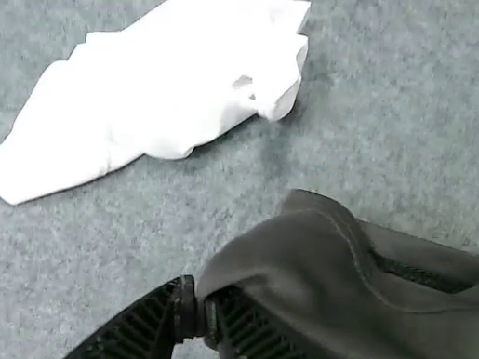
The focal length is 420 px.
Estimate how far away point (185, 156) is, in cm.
31.3
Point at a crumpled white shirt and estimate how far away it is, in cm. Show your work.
Location: (150, 88)
Opposite edges: (116, 31), (168, 158)
Size in pixels = √((168 - 116)² + (158 - 31)²) = 137 px
Real size ≈ 10.4 cm
Distance from the camera = focal length · real size / size in pixels = 420 · 10.4 / 137 = 31.9 cm
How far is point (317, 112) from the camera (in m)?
0.32
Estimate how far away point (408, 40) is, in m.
0.33
